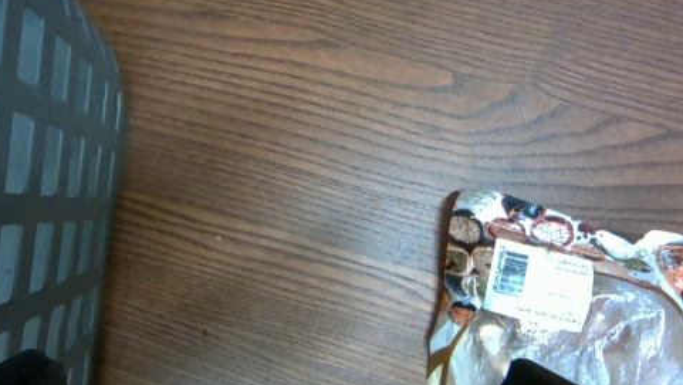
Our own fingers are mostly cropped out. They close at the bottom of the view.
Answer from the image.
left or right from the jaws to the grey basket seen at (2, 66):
Left.
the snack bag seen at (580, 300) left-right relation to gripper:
Right.
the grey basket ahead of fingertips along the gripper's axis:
77 mm.
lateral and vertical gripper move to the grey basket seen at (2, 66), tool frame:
85 mm to the left, then 52 mm up.
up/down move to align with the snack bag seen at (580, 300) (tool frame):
74 mm down.
